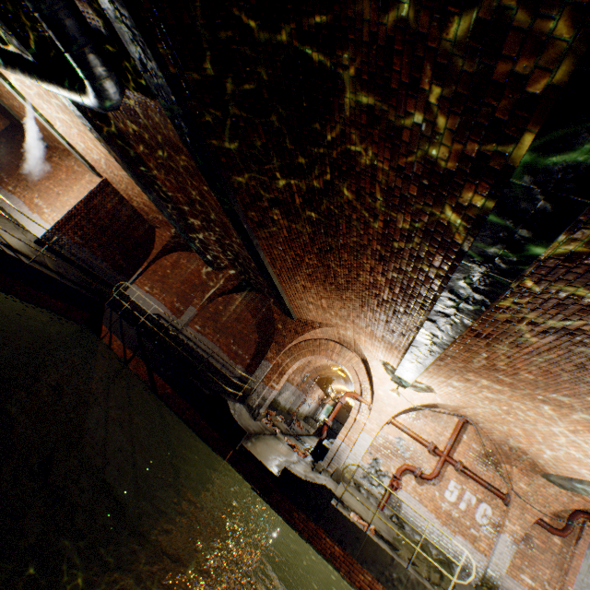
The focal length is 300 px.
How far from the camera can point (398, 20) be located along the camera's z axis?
2.32 metres

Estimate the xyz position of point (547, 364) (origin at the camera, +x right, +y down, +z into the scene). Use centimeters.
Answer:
(417, 115, 488)

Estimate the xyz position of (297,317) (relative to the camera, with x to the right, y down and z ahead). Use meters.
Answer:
(0.10, 0.97, 12.64)

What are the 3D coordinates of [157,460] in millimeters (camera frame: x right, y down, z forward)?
(-4807, 5772, 10289)

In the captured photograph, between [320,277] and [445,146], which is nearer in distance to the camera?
[445,146]

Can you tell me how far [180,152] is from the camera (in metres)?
6.84

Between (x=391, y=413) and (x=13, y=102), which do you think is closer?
(x=391, y=413)

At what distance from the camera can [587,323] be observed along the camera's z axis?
3566 mm

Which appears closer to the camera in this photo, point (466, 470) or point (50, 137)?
point (466, 470)

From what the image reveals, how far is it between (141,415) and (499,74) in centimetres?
1304

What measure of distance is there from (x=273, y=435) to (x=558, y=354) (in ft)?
38.0

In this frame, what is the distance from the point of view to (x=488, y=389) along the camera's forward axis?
23.8 ft

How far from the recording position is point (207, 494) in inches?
383

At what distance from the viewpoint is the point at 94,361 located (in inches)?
491

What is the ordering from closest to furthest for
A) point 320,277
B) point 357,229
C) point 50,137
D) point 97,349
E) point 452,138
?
point 452,138 → point 357,229 → point 320,277 → point 97,349 → point 50,137

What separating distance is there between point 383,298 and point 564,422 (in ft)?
15.2

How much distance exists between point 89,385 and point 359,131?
13715 mm

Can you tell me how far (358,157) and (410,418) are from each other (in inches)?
419

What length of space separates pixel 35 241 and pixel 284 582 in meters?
15.1

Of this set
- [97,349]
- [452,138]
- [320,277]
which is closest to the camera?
[452,138]

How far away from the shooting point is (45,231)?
12391mm

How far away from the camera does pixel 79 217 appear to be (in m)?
13.1

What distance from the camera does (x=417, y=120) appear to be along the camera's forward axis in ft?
9.21
